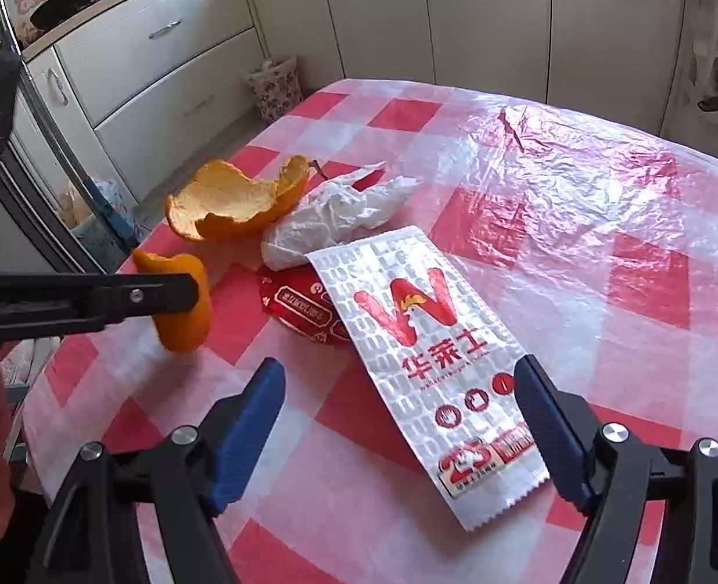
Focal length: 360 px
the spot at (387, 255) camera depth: 18.5 centimetres
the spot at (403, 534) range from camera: 11.8 centimetres
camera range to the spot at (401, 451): 13.9 centimetres
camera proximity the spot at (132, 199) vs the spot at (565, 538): the spot at (565, 538)
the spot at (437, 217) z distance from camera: 21.3 centimetres
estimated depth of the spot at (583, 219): 18.6 centimetres
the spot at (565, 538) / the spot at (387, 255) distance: 16.0 centimetres
